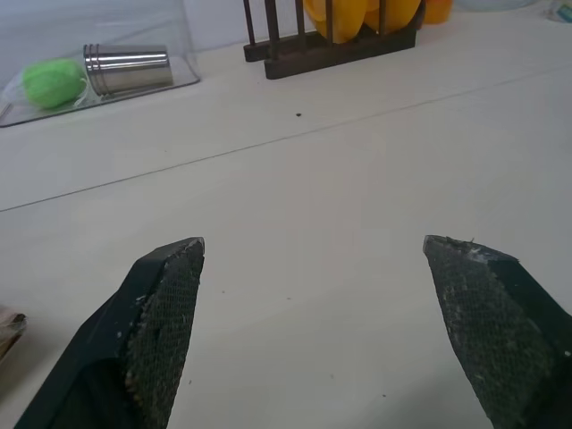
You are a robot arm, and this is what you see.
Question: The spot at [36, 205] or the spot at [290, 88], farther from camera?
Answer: The spot at [290, 88] is more distant.

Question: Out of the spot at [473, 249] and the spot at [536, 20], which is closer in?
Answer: The spot at [473, 249], it seems.

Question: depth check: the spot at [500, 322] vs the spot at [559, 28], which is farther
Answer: The spot at [559, 28], by depth.

